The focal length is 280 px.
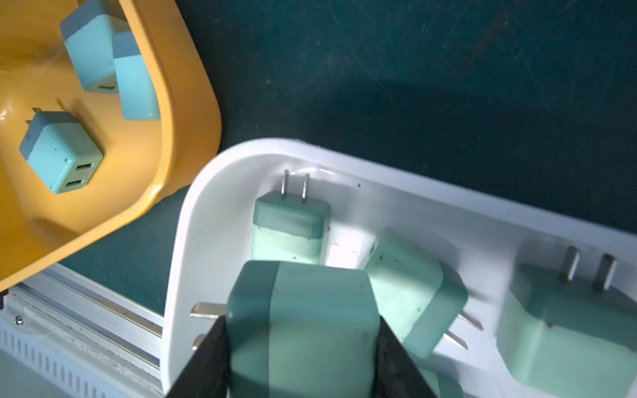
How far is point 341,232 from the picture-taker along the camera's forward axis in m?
0.175

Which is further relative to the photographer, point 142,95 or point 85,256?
point 85,256

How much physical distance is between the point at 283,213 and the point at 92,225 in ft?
0.607

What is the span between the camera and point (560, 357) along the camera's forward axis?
13.8 cm

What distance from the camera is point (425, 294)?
0.144 meters

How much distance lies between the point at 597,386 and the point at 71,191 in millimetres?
348

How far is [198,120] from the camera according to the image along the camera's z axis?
14.3cm

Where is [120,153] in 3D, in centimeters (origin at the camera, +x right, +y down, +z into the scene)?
(-15.6, -3.3, 20.1)

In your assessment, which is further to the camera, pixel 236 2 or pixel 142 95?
pixel 236 2

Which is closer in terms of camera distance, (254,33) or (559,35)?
(559,35)

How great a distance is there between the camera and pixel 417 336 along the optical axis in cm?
14.9

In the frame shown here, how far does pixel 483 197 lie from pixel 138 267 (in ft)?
0.791

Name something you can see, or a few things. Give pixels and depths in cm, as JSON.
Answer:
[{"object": "green plug", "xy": [305, 343], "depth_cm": 8.1}, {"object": "white tray", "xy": [188, 209], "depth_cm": 12.3}]

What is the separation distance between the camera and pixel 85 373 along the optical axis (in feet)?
0.829

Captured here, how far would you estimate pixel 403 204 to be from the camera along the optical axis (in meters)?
0.165

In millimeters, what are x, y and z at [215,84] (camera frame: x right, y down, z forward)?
(-69, -72, 177)

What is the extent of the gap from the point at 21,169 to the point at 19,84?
70 millimetres

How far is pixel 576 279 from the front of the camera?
0.487ft
